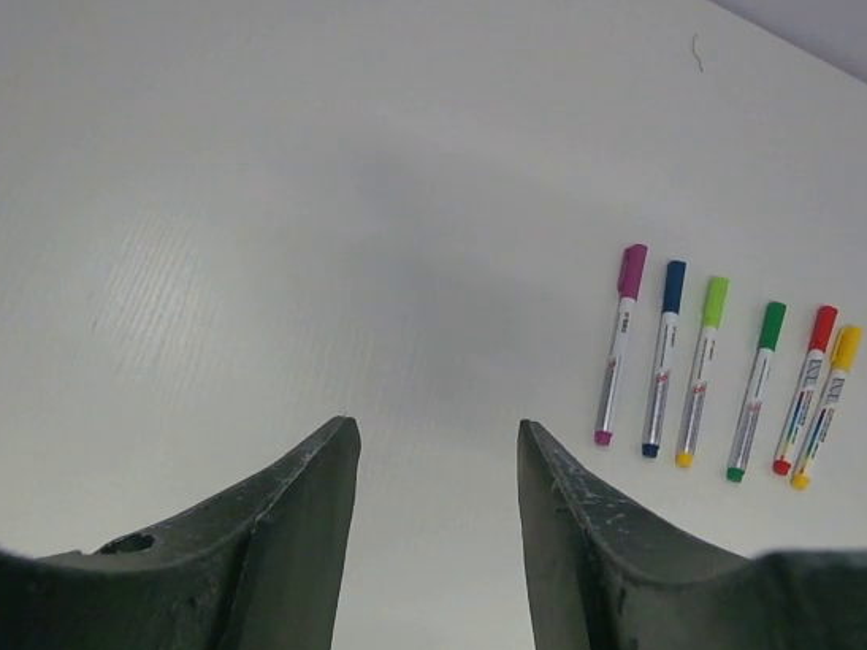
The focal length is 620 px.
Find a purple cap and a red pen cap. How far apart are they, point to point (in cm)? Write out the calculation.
Purple cap: pixel (634, 254), depth ≈ 42.4 cm
Red pen cap: pixel (829, 314), depth ≈ 46.6 cm
Gap in the image plane ≈ 16.5 cm
Depth gap = 46.6 - 42.4 = 4.2 cm
Distance = √(gap in the image plane² + depth gap²) = √(16.5² + 4.2²) = 17.0 cm
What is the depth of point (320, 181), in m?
0.370
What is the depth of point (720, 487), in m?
0.411
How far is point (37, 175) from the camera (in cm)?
32.3
